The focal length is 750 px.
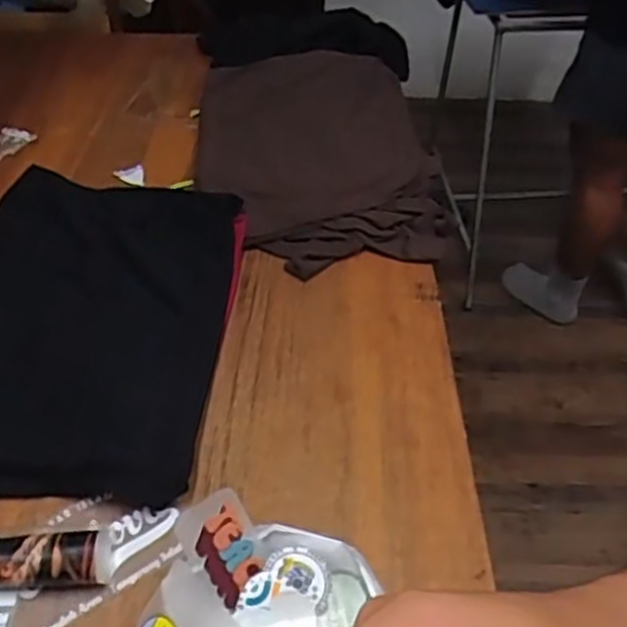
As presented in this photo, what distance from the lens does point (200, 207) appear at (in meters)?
1.035

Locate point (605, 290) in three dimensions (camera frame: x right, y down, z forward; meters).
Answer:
(0.823, -0.067, 2.121)

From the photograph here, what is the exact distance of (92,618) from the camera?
27.90 inches

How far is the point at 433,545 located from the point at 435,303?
14.09 inches

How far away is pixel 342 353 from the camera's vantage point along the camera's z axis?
93.8 centimetres

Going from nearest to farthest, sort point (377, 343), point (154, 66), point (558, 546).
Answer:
point (377, 343) < point (154, 66) < point (558, 546)

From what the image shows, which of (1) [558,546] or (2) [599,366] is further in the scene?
(2) [599,366]

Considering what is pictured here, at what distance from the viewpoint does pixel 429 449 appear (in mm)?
854

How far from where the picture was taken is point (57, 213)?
1004mm

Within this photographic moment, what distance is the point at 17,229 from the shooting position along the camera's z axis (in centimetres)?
97.2

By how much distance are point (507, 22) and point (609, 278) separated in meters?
0.796

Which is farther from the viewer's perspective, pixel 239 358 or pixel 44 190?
pixel 44 190

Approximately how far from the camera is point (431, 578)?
73.9 cm

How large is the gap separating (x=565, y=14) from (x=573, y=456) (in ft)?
3.372

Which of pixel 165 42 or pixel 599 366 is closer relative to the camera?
pixel 165 42

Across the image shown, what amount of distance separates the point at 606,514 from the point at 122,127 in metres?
1.310

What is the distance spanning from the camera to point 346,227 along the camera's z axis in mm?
1075

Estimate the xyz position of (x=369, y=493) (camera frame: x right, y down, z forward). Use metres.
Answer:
(0.059, 0.189, 0.811)

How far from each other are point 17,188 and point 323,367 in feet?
1.589

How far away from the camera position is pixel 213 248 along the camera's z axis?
998mm

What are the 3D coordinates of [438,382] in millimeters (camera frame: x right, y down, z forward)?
(150, 81, 909)

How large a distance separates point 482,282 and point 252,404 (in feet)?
4.949

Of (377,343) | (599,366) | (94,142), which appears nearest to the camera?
(377,343)
